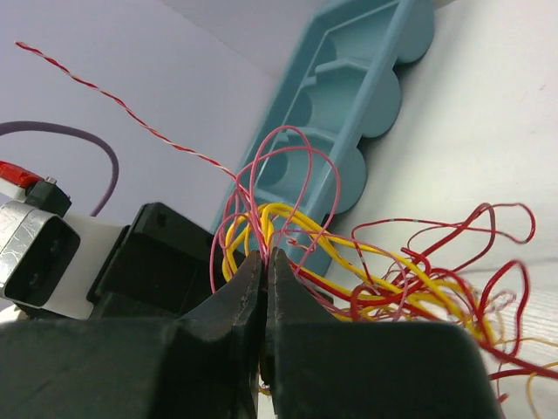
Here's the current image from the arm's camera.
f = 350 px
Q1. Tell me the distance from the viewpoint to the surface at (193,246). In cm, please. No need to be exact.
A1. It's 22 centimetres away.

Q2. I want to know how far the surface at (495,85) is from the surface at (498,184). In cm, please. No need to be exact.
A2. Just about 13 centimetres.

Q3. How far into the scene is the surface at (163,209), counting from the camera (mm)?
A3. It's about 210 millimetres away.

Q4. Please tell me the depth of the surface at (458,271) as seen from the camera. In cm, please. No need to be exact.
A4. I'd estimate 35 centimetres.

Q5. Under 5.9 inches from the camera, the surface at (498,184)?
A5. No

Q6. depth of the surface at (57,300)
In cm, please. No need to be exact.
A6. Depth: 18 centimetres.

